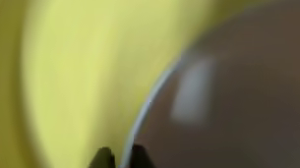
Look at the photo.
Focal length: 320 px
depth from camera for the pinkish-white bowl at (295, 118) 11.9 centimetres
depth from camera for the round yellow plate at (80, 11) 12.3 centimetres
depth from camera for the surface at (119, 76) 12.9 centimetres
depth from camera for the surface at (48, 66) 12.2 centimetres
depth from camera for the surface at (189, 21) 13.0 centimetres
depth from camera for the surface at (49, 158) 12.2 centimetres
